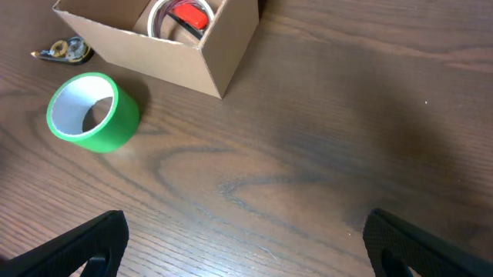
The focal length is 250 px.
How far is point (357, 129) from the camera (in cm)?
29.0
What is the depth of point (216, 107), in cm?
32.1
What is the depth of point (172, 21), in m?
0.37
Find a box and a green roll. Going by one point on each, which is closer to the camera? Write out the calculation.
Box: pixel (194, 64), depth ≈ 26.0 cm
Green roll: pixel (91, 87), depth ≈ 31.6 cm
Compare the depths: 26.0 < 31.6
Answer: box
